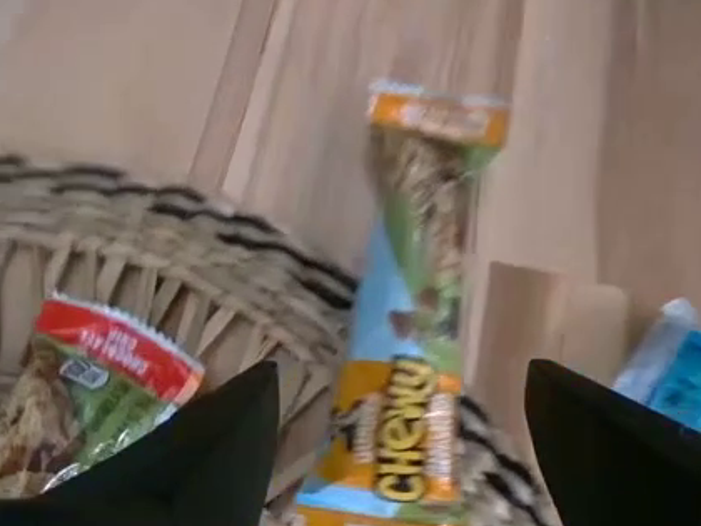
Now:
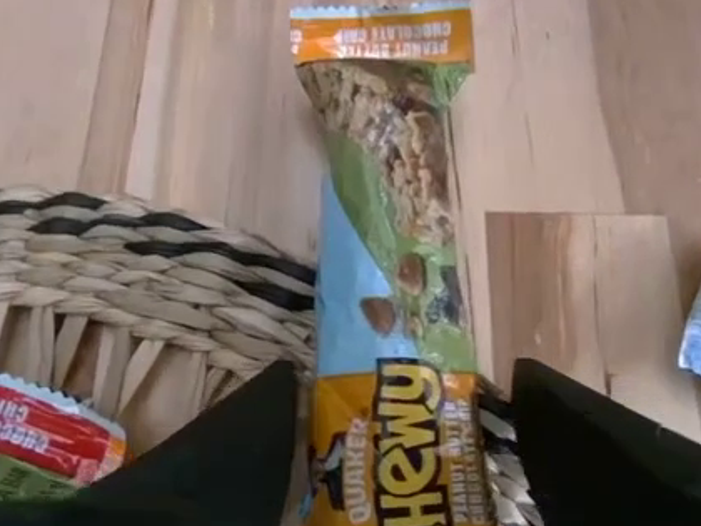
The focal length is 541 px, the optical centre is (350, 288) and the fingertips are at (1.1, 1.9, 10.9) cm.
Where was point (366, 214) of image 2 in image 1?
[404, 251]
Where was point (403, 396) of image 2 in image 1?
[408, 383]
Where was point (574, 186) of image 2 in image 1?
[562, 252]
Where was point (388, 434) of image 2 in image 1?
[392, 407]
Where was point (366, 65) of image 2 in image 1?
[422, 138]
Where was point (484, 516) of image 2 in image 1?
[449, 475]
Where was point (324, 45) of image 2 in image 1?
[393, 112]
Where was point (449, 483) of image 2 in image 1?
[428, 448]
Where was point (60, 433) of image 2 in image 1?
[157, 362]
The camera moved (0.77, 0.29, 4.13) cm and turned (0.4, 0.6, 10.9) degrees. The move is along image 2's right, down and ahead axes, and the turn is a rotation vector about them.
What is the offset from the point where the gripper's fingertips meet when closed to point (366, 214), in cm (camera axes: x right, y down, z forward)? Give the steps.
Match in image 1: (404, 251)
Lens distortion: small
Corrected for the turn = (404, 251) rotated by (-0.4, -0.6, -10.9) degrees = (391, 246)
Shift in y = 246 - 214 = 32 px
Pixels from centre = 246 - 288 = -42 px
Depth = (focal length × move down - pixels from centre × move ahead) / shift = (541 × 0.29 - (-42) × 4.13) / 32 = (156.89 - (-173.46)) / 32 = 330.35 / 32 = 10.3 cm
Right of the camera = (x - centre x) × depth / focal length = (366 - 350) × 10.3 / 541 = 0.3 cm
Down from the camera = (y - centre y) × depth / focal length = (214 - 288) × 10.3 / 541 = -1.4 cm
From the fingertips = (right, down, depth) - fingertips = (0.3, -1.4, 10.3) - (1.1, 1.9, 10.9) = (-0.8, -3.3, -0.6) cm
Between the fingers? no
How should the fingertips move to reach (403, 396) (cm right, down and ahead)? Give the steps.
Match in image 1: (408, 383)
Lens distortion: small
Corrected for the turn = (408, 383) rotated by (-0.4, -0.6, -10.9) degrees = (420, 375)
Shift in y = 375 - 396 = -21 px
Pixels from centre = 375 - 288 = 87 px
Depth = (focal length × move down - pixels from centre × move ahead) / shift = (541 × 0.29 - 87 × 4.13) / (-21) = (156.89 - 359.31) / (-21) = -202.42 / (-21) = 9.6 cm
Right of the camera = (x - centre x) × depth / focal length = (403 - 350) × 9.6 / 541 = 0.9 cm
Down from the camera = (y - centre y) × depth / focal length = (396 - 288) × 9.6 / 541 = 1.9 cm
From the fingertips = (right, down, depth) - fingertips = (0.9, 1.9, 9.6) - (1.1, 1.9, 10.9) = (-0.2, 0.0, -1.3) cm
Between the fingers? yes
